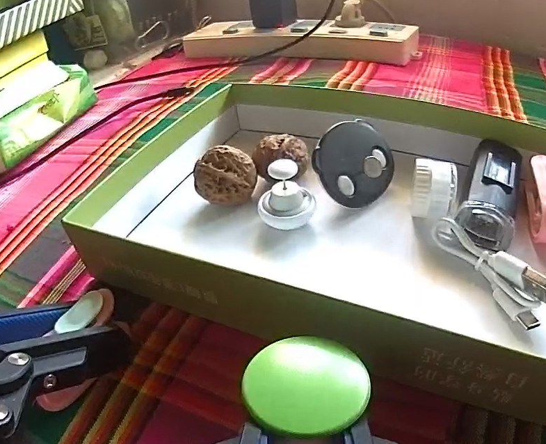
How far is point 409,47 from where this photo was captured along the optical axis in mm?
374

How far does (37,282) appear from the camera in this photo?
0.648 feet

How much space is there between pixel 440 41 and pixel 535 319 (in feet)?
1.315

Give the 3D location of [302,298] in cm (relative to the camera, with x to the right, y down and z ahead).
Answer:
(0.9, 2.2, 12.2)

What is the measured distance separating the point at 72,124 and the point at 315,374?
0.345 metres

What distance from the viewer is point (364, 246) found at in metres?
0.182

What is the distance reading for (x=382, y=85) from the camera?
31.6cm

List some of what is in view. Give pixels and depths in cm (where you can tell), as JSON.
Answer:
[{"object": "white cap", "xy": [431, 188], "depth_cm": 17.2}, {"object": "black-and-clear cylinder", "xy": [490, 195]}, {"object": "black round fob", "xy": [351, 163], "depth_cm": 19.6}, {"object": "white USB cable", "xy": [504, 278]}, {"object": "green-capped knob", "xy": [306, 386], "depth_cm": 10.0}]

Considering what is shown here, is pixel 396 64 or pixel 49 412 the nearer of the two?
pixel 49 412

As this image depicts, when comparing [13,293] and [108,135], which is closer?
[13,293]

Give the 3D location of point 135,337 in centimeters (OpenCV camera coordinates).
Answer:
(-5.5, 4.4, 15.9)

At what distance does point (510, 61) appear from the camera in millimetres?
386

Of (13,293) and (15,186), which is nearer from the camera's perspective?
(13,293)

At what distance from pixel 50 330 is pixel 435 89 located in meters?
0.315

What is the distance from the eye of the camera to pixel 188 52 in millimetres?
468

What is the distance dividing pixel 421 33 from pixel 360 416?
486mm

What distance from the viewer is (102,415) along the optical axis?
0.134 meters

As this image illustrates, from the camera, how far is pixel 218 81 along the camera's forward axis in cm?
38.0
